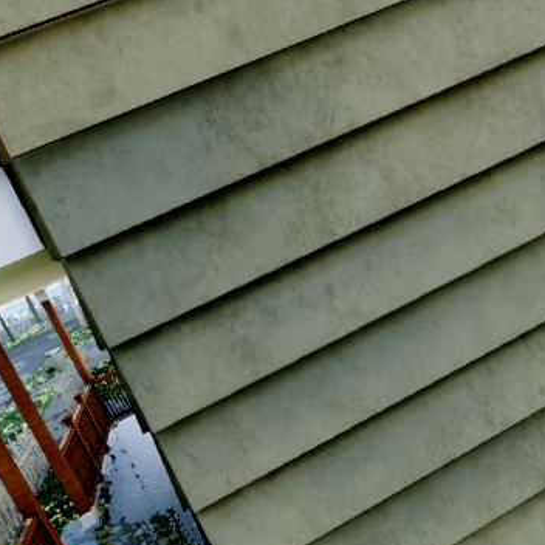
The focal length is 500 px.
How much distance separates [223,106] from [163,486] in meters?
5.64

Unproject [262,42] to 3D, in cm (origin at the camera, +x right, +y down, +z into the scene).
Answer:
(-3, -58, 128)

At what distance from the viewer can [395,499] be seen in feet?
4.77

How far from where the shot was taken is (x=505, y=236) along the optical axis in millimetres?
1484

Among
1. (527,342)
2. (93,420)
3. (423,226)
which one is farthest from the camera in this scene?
(93,420)

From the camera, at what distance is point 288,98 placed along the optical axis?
4.31 feet

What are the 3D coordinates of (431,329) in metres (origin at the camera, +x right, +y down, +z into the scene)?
(0.46, 0.17, 1.45)

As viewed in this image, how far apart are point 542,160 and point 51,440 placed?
566cm

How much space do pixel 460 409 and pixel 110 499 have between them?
589 centimetres

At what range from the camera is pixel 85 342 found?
25483mm

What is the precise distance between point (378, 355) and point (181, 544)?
13.6 feet

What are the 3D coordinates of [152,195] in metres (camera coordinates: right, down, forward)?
(-0.30, -0.19, 1.23)

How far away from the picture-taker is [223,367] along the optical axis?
1.30 metres

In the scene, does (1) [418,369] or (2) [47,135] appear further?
(1) [418,369]

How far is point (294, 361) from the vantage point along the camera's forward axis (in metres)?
1.36

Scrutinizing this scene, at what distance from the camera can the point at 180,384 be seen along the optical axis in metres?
1.27

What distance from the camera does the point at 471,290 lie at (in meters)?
1.48

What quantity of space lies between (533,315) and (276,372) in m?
0.81

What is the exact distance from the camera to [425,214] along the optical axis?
1430mm

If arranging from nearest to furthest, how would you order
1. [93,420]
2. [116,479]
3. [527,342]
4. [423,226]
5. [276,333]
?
[276,333], [423,226], [527,342], [116,479], [93,420]

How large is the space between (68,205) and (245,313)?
51 centimetres

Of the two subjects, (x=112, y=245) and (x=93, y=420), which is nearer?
(x=112, y=245)
